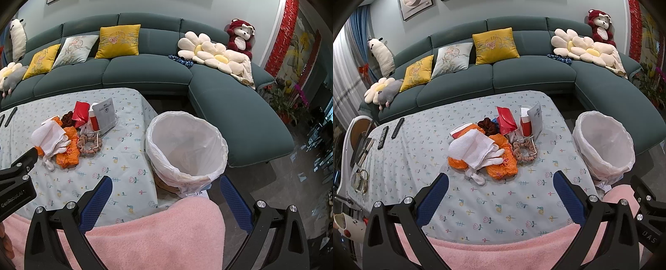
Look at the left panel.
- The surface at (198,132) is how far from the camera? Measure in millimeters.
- 481mm.
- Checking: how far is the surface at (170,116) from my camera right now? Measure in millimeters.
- 438mm.
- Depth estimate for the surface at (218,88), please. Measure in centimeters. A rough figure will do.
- 82cm.
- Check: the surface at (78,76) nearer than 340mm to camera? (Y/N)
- N.
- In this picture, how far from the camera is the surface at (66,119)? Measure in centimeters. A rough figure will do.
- 35cm.
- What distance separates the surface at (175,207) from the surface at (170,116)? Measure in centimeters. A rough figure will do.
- 29cm.
